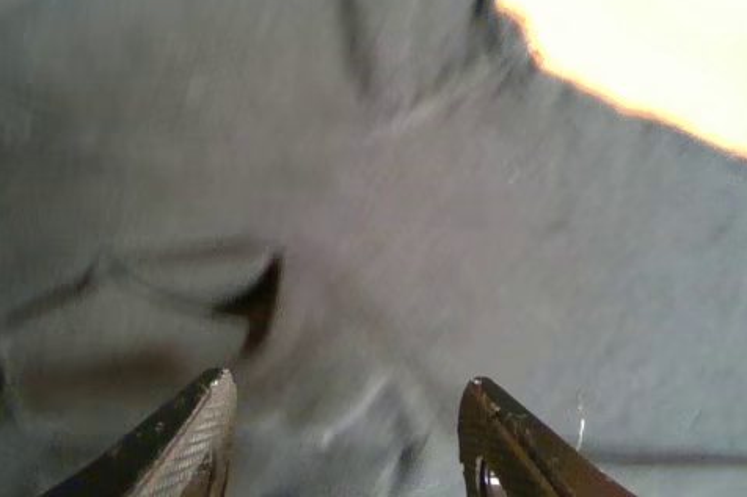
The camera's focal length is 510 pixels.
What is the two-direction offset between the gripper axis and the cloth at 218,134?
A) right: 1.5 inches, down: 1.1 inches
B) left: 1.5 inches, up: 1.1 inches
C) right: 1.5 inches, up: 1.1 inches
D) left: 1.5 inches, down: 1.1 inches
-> B
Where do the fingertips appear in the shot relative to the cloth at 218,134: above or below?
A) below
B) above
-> A
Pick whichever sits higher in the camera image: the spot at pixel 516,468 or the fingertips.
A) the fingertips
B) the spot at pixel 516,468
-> A
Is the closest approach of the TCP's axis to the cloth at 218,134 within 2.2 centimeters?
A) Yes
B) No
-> B
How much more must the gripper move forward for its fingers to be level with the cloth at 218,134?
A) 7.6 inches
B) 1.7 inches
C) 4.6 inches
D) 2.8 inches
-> D
